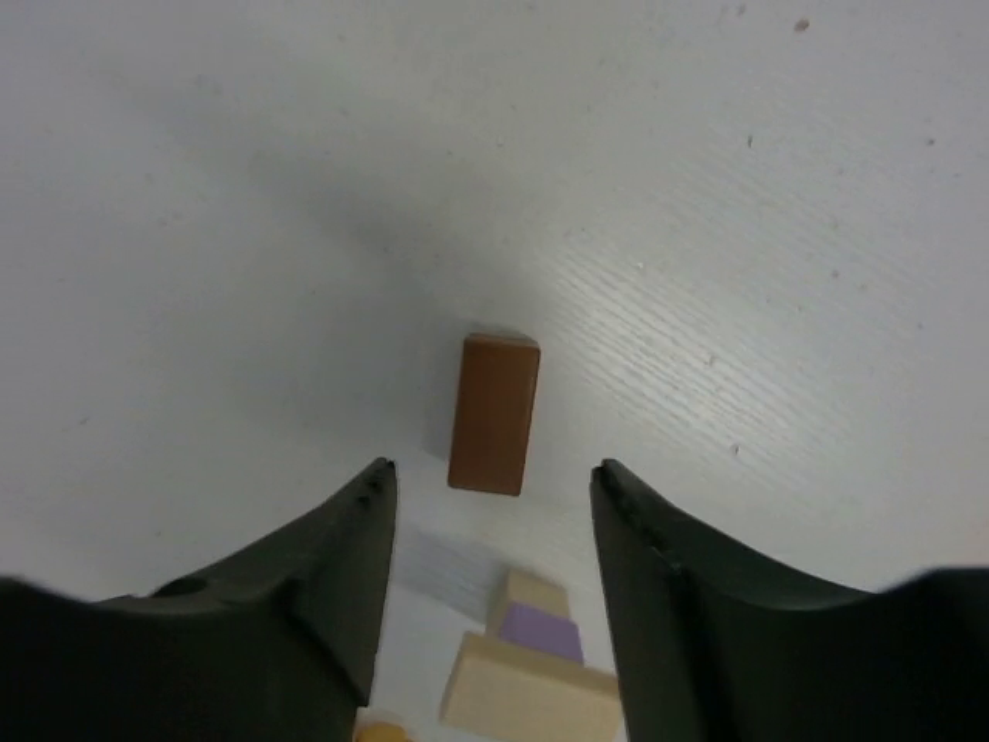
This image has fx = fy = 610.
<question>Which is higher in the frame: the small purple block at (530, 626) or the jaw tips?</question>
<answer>The jaw tips</answer>
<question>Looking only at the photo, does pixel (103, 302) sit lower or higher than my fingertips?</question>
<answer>Higher</answer>
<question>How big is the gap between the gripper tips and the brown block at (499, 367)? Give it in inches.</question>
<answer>3.5</answer>
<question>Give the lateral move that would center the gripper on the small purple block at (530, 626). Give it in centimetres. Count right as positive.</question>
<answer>1.3</answer>
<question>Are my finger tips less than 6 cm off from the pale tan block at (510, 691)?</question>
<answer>Nope</answer>
